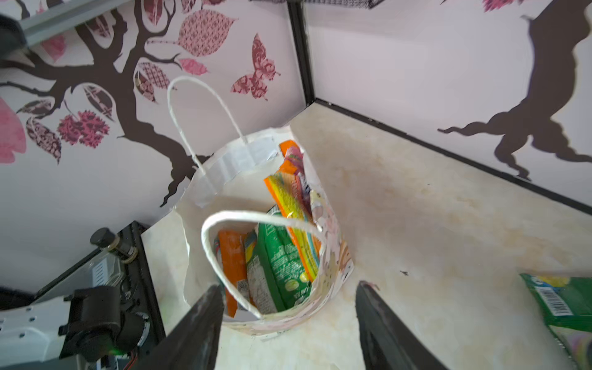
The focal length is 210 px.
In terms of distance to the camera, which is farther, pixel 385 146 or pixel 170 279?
pixel 385 146

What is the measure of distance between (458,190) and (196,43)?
713mm

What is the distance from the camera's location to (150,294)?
476 mm

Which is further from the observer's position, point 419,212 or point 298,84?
point 298,84

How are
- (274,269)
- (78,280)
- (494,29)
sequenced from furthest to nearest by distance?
(78,280), (494,29), (274,269)

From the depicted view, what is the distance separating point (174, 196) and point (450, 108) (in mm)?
822

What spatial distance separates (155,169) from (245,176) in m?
0.431

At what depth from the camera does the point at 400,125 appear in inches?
24.37

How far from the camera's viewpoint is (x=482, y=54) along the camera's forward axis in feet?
1.310

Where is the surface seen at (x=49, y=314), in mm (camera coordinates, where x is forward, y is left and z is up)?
(303, 349, -187)

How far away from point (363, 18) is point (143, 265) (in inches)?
32.12

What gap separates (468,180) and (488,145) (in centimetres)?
9.6

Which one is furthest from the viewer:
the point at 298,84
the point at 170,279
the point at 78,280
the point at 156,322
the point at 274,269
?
the point at 298,84

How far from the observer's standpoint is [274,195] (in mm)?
197

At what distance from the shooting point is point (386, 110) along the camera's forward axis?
24.80 inches

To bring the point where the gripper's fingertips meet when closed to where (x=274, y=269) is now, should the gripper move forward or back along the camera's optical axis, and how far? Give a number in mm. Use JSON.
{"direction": "forward", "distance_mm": 178}

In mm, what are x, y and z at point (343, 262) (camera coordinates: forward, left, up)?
(336, -90, -128)

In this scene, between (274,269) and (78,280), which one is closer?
(274,269)

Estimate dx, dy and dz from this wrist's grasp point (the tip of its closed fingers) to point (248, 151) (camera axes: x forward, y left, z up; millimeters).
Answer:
(223, 62, 88)

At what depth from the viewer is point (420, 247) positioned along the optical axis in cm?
39.9

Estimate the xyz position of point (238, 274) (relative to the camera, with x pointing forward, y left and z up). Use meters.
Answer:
(0.310, 0.075, -0.135)

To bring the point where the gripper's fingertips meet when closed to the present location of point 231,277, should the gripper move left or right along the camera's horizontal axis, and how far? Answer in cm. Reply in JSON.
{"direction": "left", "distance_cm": 8.6}

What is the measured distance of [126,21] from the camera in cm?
44.6

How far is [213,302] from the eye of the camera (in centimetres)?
8.4

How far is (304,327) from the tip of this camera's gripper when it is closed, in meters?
0.334

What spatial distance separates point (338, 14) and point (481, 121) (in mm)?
434

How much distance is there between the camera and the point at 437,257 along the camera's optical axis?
1.251 feet
